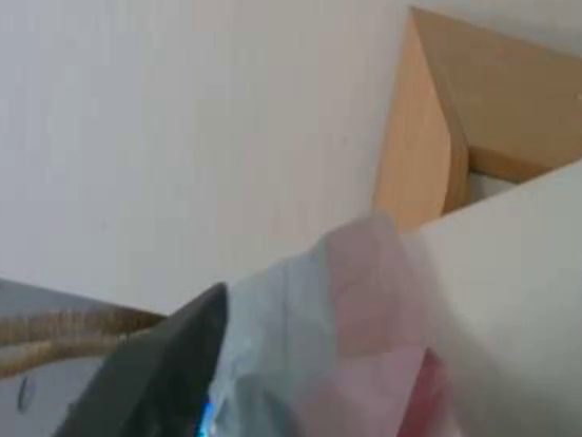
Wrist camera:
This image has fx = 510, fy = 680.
Q1. At what distance from the camera does the spot at column 49, row 61 appear?
A) 17.5 centimeters
B) 35.1 centimeters
C) 70.7 centimeters
A1. C) 70.7 centimeters

Q2. At what distance from the camera does the spot at column 327, row 7 appear?
A) 45.1 centimeters
B) 63.8 centimeters
A2. B) 63.8 centimeters

Q3. Is the spot at column 143, row 134 out past 40 centimeters from the camera?
A) Yes
B) No
A3. A) Yes

